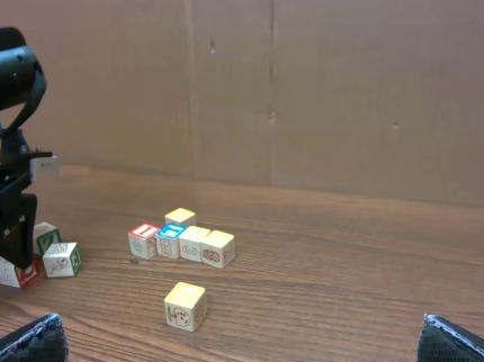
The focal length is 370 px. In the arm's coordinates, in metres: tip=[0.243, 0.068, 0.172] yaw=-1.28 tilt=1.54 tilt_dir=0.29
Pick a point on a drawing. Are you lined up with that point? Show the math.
Drawing: at (212, 256)
Going straight down, the gripper lands: below the picture
Error right in the picture: about -0.038 m
Error up in the picture: about 0.289 m
Picture right, in the arm's axes = (cos(yaw), sin(yaw)) = (cos(-1.28), sin(-1.28)) = (0.287, -0.958)
Picture up, in the arm's axes = (-sin(yaw), cos(yaw)) = (0.958, 0.287)
Move = error right * picture right + error up * picture up = -0.038 * (0.287, -0.958) + 0.289 * (0.958, 0.287) = (0.266, 0.119) m
New position = tip + move = (0.243, 0.068) + (0.266, 0.119) = (0.509, 0.187) m
Length of the move = sqrt(0.266^2 + 0.119^2) = 0.291 m
Lined up (within 0.02 m)? 0.291 >= 0.02, so no
